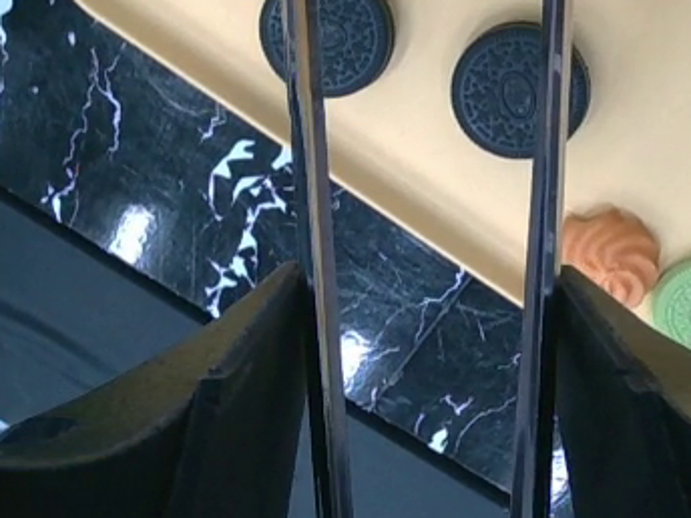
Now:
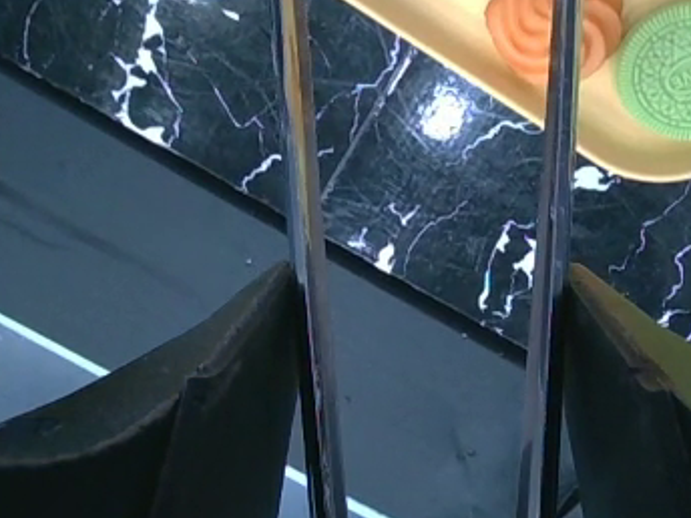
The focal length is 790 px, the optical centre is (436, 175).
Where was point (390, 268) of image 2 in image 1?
[443, 449]
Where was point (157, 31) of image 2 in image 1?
[251, 243]
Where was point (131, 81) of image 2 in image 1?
[223, 281]
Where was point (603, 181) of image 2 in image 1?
hidden
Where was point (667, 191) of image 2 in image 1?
out of view
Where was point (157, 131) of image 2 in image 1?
hidden
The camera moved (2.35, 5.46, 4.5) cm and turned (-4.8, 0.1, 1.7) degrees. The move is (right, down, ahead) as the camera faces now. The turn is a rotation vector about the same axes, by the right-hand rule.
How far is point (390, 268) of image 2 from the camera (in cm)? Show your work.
In image 1: (443, 449)
Lens distortion: small
Without the rotation = (443, 449) rotated by (4.8, -0.1, -1.7) degrees = (448, 376)
Parallax in y = 376 - 268 = 108 px
Pixels from centre = 376 - 175 = 201 px
Depth = (focal length × move down - pixels from centre × move ahead) / parallax = (790 × 5.46 - 201 × 4.5) / 108 = (4313.4 - 904.5) / 108 = 3408.9 / 108 = 31.6 cm
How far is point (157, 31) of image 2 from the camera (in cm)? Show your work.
In image 1: (251, 243)
Lens distortion: small
Without the rotation = (251, 243) rotated by (4.8, -0.1, -1.7) degrees = (251, 182)
Parallax in y = 182 - 31 = 151 px
Pixels from centre = 182 - 175 = 7 px
Depth = (focal length × move down - pixels from centre × move ahead) / parallax = (790 × 5.46 - 7 × 4.5) / 151 = (4313.4 - 31.5) / 151 = 4281.9 / 151 = 28.4 cm
